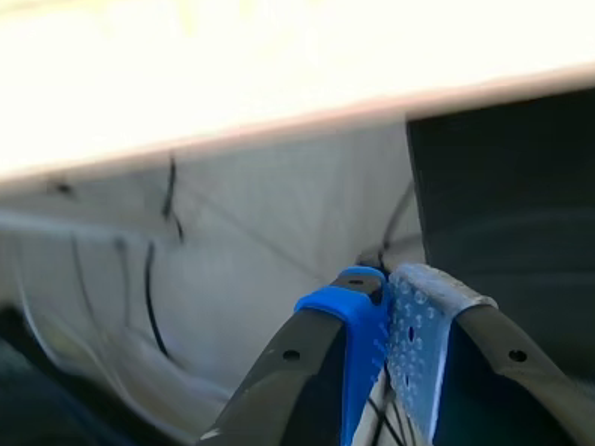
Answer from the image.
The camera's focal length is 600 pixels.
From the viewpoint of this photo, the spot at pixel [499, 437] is 8 cm away.
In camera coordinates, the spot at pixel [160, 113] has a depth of 15 cm.
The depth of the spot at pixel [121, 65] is 15 cm.
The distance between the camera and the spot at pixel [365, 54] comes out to 14 cm.
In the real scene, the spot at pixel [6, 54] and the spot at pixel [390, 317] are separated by 12 cm, point to point.
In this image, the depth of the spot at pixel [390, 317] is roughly 12 cm.
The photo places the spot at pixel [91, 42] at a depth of 15 cm.
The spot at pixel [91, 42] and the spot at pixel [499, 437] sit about 13 cm from each other.
